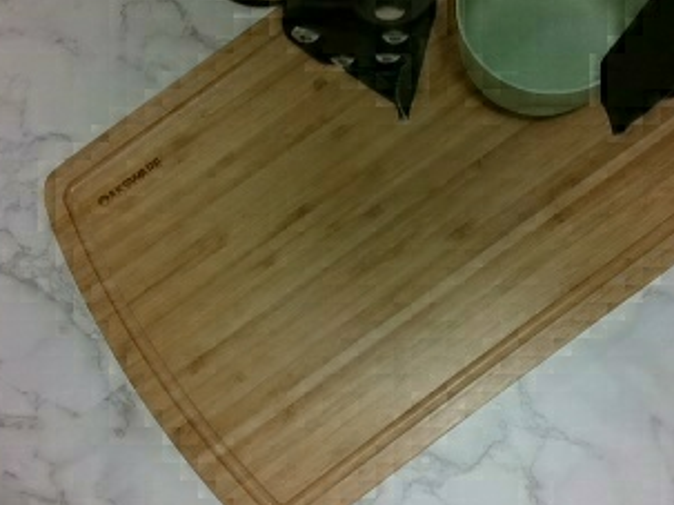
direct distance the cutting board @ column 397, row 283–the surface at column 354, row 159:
89 millimetres
